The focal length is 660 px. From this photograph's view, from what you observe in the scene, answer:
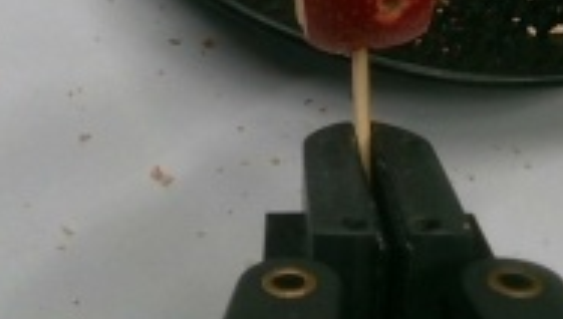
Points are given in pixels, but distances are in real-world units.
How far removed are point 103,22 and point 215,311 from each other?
9.2 cm

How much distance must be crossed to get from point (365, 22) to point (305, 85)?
0.329 feet

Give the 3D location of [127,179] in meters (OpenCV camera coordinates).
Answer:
(-0.036, 0.005, 0.155)

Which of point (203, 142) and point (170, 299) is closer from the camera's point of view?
point (170, 299)

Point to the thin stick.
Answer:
[356,88]

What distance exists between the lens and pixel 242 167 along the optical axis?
0.161 metres

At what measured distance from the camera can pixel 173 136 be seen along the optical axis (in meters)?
0.164

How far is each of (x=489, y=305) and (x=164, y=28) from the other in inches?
5.58

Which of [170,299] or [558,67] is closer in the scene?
[170,299]

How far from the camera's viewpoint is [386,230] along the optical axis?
8.4cm

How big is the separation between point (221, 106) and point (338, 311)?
11.0 cm

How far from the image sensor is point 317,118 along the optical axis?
0.570 ft

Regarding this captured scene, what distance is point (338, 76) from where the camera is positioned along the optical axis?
18.3 cm

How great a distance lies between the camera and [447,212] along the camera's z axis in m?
0.080

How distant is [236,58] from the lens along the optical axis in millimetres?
183

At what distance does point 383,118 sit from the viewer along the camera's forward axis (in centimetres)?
17.7

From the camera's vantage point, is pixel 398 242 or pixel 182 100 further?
pixel 182 100

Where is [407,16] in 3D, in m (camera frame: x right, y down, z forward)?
(0.016, -0.018, 0.080)
